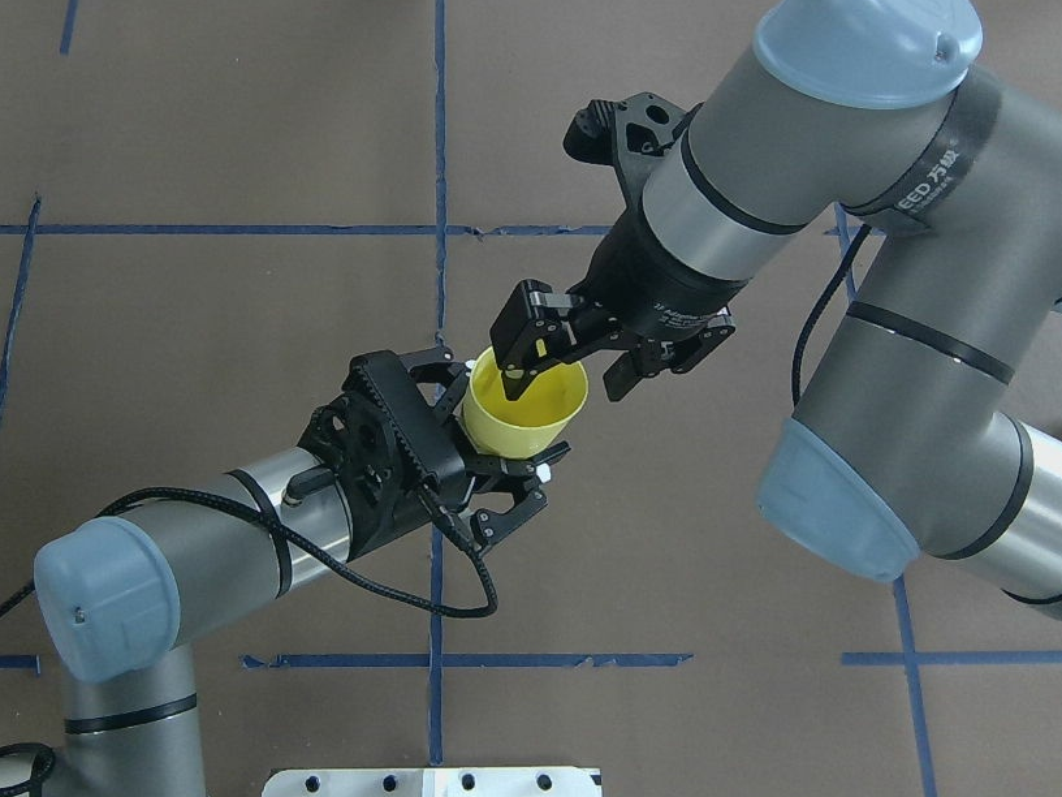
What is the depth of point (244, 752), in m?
0.73
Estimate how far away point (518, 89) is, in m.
0.96
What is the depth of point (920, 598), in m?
0.78
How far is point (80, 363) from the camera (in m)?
0.84
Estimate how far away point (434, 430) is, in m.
0.48
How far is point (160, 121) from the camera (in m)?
0.94
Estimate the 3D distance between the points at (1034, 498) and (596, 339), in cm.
23.0
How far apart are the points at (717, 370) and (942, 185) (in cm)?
48.4
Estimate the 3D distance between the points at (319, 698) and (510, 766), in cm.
16.3
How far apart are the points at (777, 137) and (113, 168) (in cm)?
72.6
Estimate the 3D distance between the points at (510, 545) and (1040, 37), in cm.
79.4
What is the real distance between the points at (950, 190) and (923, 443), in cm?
10.7
